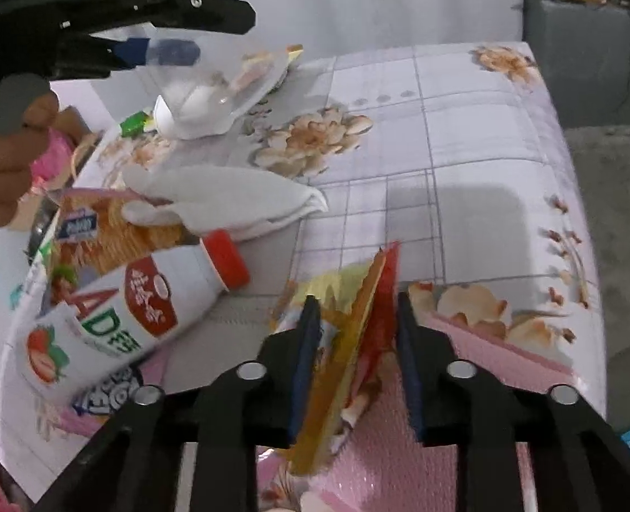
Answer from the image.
### What distance separates the white cloth at column 238, row 197 from the table at column 460, row 124?
Options: 0.210 m | 0.415 m
0.210 m

### Does the bottle at column 138, row 308 sit beyond the 0.52 m mark from the camera?
Options: Yes | No
No

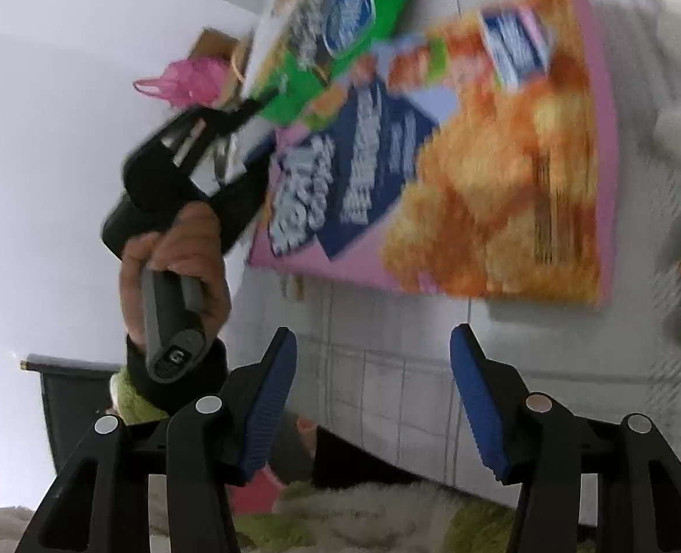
### What distance separates the pink plastic bag at column 190, row 80 from the spot at pixel column 669, row 190?
Options: 2.579 m | 0.413 m | 0.760 m | 1.400 m
1.400 m

### Does the spot at pixel column 604, row 139 sit beyond the 0.05 m mark from the camera?
Options: No | Yes
Yes

